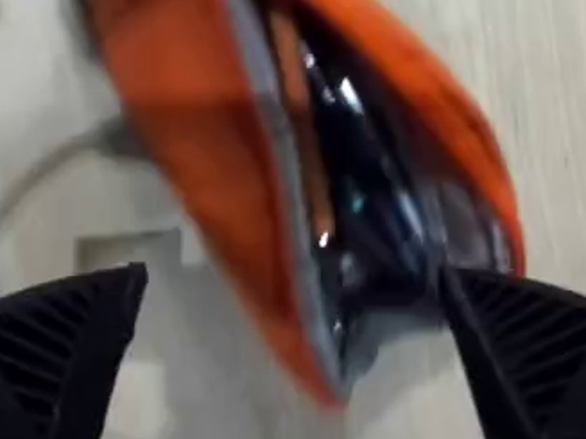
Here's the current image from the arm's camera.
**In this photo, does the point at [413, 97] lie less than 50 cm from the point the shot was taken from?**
yes

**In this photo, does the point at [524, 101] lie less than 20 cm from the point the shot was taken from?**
no

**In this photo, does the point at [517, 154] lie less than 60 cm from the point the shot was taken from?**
yes

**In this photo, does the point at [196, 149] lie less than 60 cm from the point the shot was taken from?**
yes

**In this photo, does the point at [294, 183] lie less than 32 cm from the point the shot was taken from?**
yes

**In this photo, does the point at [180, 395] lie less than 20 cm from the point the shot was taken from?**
no

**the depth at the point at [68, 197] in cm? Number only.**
29.5

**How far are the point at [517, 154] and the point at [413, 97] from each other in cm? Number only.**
11.3

